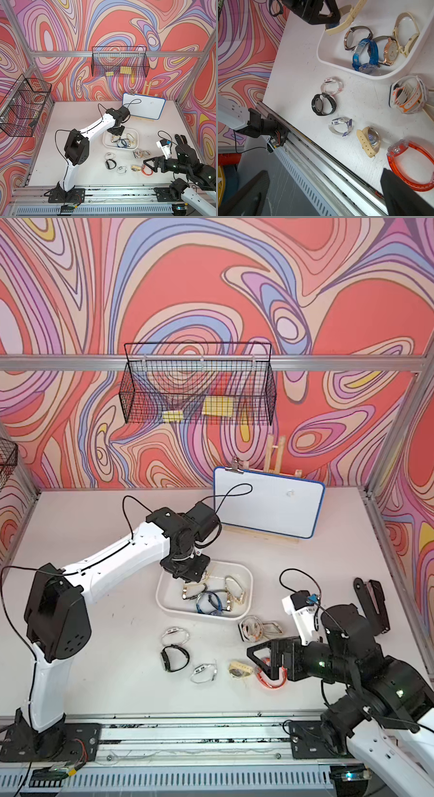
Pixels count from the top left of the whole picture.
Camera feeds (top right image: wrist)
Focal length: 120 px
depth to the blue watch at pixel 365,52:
12.5 inches
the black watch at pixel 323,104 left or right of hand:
left
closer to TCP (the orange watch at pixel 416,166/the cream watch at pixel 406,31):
the orange watch
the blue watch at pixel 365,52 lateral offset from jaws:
3.8 inches right
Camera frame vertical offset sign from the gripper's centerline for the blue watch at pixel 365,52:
up
